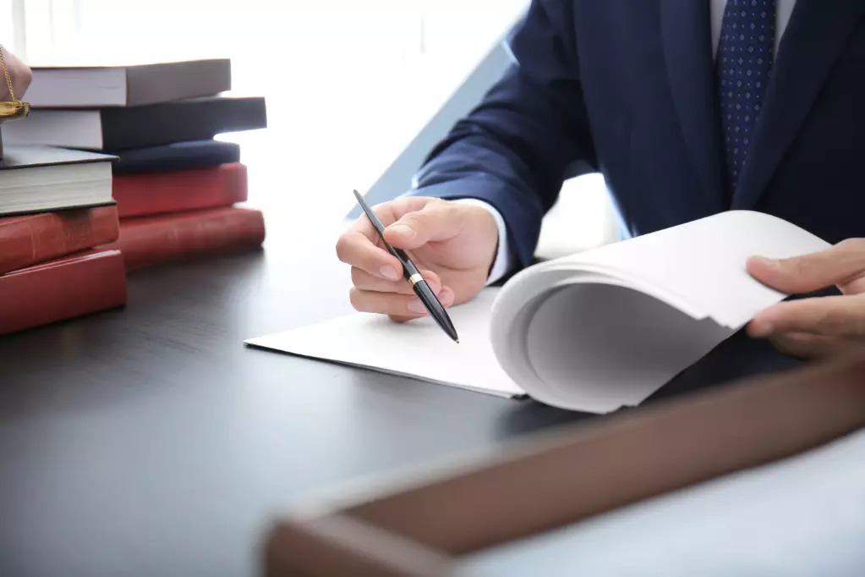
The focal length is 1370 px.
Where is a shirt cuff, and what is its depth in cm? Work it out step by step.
Location: (502, 240)
Edge pixels: (483, 200), (504, 274)
Apparent span = √((504 - 483)² + (274 - 200)²) = 77 px
Physical span ≈ 6.3 cm
Distance from the camera = focal length · physical span / apparent span = 1370 · 6.3 / 77 = 112.1 cm
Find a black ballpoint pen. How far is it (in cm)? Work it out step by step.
Location: (412, 275)
Edge pixels: (354, 190), (458, 341)
Apparent span = √((458 - 354)² + (341 - 190)²) = 183 px
Physical span ≈ 12.8 cm
Distance from the camera = focal length · physical span / apparent span = 1370 · 12.8 / 183 = 95.8 cm
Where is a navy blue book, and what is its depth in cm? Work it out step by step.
Location: (177, 156)
Edge pixels: (113, 163), (239, 151)
Apparent span = √((239 - 113)² + (163 - 151)²) = 127 px
Physical span ≈ 11.3 cm
Distance from the camera = focal length · physical span / apparent span = 1370 · 11.3 / 127 = 121.9 cm
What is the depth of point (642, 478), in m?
0.59
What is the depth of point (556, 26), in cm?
132.3
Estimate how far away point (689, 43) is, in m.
1.18
